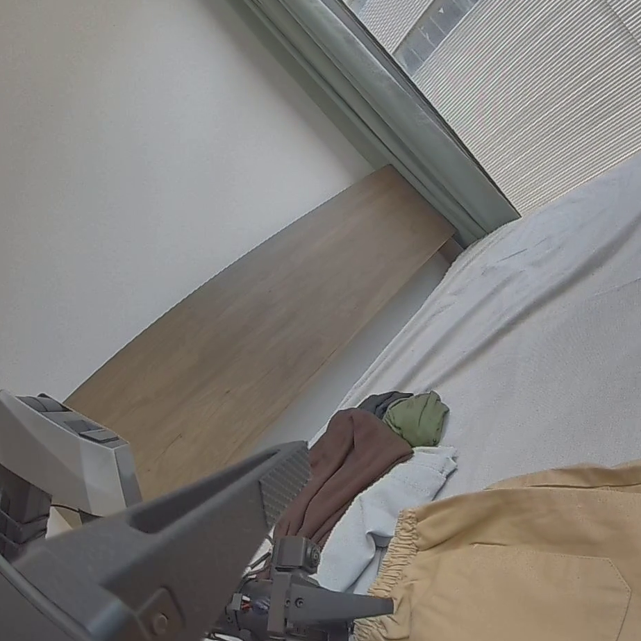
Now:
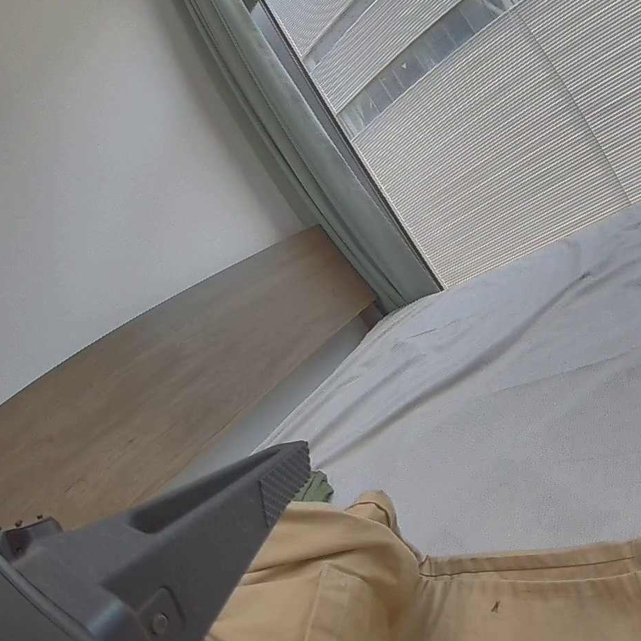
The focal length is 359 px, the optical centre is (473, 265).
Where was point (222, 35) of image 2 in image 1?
out of view
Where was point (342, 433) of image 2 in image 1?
[446, 355]
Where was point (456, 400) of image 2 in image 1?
[572, 304]
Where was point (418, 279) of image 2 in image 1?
[497, 207]
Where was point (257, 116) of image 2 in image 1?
[313, 65]
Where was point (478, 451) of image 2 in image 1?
[612, 345]
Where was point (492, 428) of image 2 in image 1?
[623, 321]
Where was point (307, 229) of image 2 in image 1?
[379, 170]
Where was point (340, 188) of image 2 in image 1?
[408, 123]
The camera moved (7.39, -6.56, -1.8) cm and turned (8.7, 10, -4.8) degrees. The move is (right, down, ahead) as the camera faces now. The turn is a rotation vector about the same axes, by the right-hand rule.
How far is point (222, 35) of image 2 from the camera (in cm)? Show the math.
Same point in image 1: out of view, so can't triangulate
Estimated depth: about 112.0 cm
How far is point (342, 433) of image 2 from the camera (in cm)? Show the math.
Same point in image 1: (446, 355)
Lens distortion: too large to triangulate
Estimated depth: about 65.6 cm
